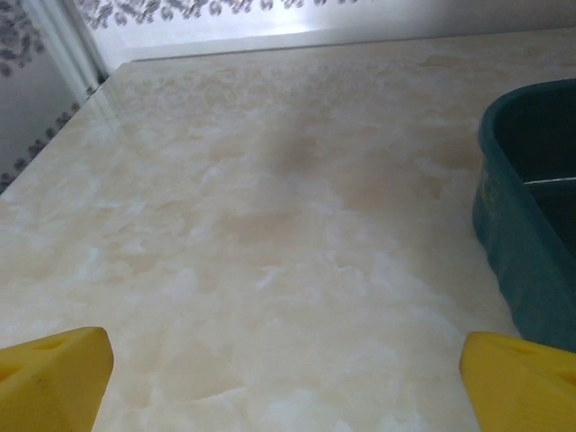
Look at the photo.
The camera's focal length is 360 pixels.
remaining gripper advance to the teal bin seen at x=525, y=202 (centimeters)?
Approximately 4.6 centimeters.

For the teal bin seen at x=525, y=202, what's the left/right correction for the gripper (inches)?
3.4 inches to the right, more or less.

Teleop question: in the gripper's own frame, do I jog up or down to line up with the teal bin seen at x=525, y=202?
Go up.

